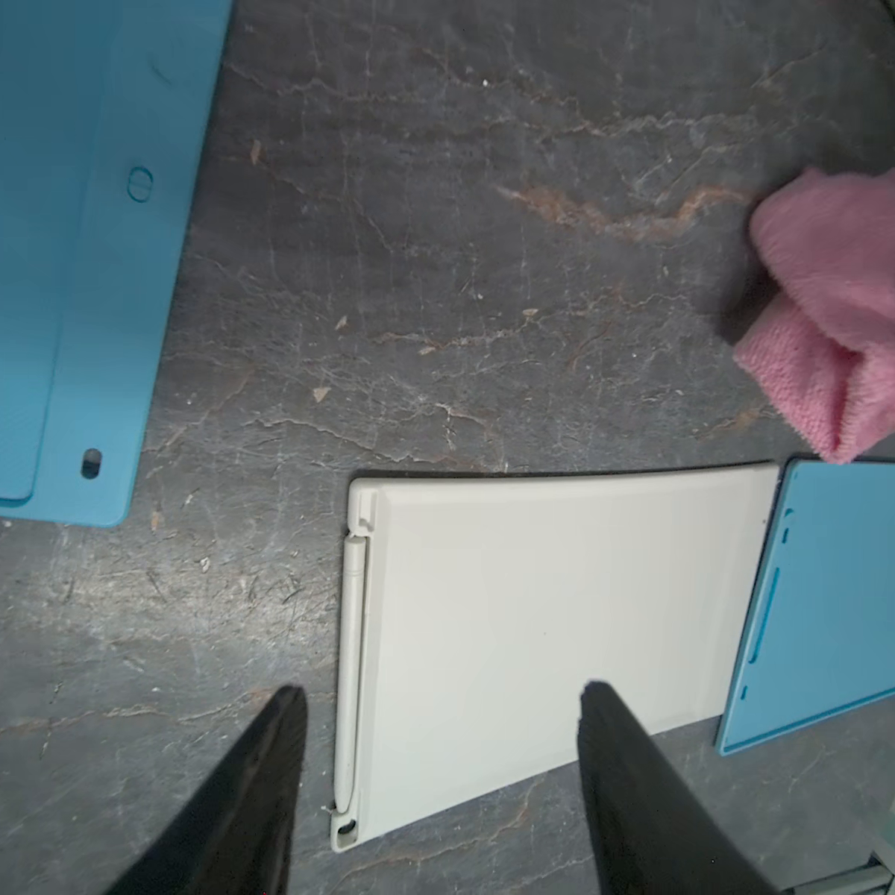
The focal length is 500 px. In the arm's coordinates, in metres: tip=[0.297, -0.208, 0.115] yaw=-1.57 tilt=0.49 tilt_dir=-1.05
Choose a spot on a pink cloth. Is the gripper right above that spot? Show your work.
Pink cloth: pixel (833, 349)
Where the gripper would land: (320, 520)
Gap right in the image: about 0.208 m
Gap up in the image: about 0.055 m
Image right, in the arm's axes = (cos(yaw), sin(yaw)) = (cos(-1.57), sin(-1.57)) = (0.001, -1.000)
Image up, in the arm's axes = (-sin(yaw), cos(yaw)) = (1.000, 0.001)
Move = gap right * image right + gap up * image up = 0.208 * (0.001, -1.000) + 0.055 * (1.000, 0.001) = (0.055, -0.208) m
New position = tip + move = (0.297, -0.208) + (0.055, -0.208) = (0.352, -0.416) m
Distance to move = sqrt(0.055^2 + (-0.208)^2) = 0.215 m
Lined up (within 0.02 m)? 0.215 >= 0.02, so no
